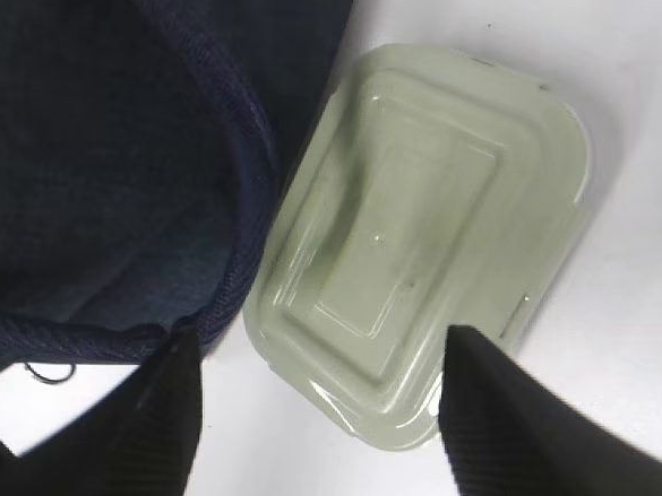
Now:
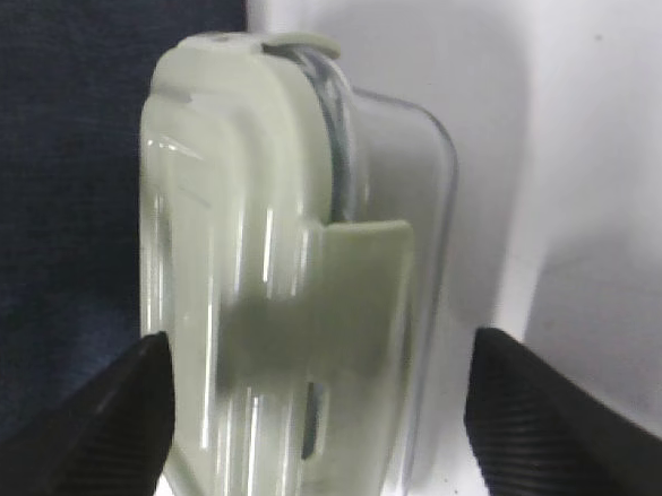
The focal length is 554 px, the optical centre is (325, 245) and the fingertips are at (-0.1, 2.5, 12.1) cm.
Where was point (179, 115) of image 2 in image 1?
[444, 102]
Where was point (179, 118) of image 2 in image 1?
[444, 103]
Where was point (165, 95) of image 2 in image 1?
[419, 80]
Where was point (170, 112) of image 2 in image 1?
[429, 94]
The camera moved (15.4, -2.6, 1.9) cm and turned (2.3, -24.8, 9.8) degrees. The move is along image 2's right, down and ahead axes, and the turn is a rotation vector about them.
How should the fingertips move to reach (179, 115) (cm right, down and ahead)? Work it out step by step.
Same point in image 1: (444, 102)
Lens distortion: small
With the camera's turn undone = (444, 102) rotated by (-2.3, 24.8, -9.8) degrees = (703, 54)
Shift in x = 703 - 179 = 524 px
Pixels from centre = 703 - 325 = 378 px
Depth = (focal length * move right - pixels from centre * move ahead) / shift = (554 * 15.4 - 378 * 1.9) / 524 = (8531.6 - 718.2) / 524 = 7813.4 / 524 = 14.9 cm
Right of the camera = (x - centre x) * depth / focal length = (179 - 325) * 14.9 / 554 = -3.9 cm
Down from the camera = (y - centre y) * depth / focal length = (115 - 245) * 14.9 / 554 = -3.5 cm
From the fingertips = (right, down, depth) - fingertips = (-3.9, -3.5, 14.9) - (-0.1, 2.5, 12.1) = (-3.8, -6.0, 2.8) cm
Between the fingers? no
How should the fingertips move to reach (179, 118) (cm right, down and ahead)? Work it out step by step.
Same point in image 1: (444, 103)
Lens distortion: small
With the camera's turn undone = (444, 103) rotated by (-2.3, 24.8, -9.8) degrees = (704, 55)
Shift in x = 704 - 179 = 525 px
Pixels from centre = 704 - 325 = 379 px
Depth = (focal length * move right - pixels from centre * move ahead) / shift = (554 * 15.4 - 379 * 1.9) / 525 = (8531.6 - 720.1) / 525 = 7811.5 / 525 = 14.9 cm
Right of the camera = (x - centre x) * depth / focal length = (179 - 325) * 14.9 / 554 = -3.9 cm
Down from the camera = (y - centre y) * depth / focal length = (118 - 245) * 14.9 / 554 = -3.4 cm
From the fingertips = (right, down, depth) - fingertips = (-3.9, -3.4, 14.9) - (-0.1, 2.5, 12.1) = (-3.8, -5.9, 2.8) cm
Between the fingers? no
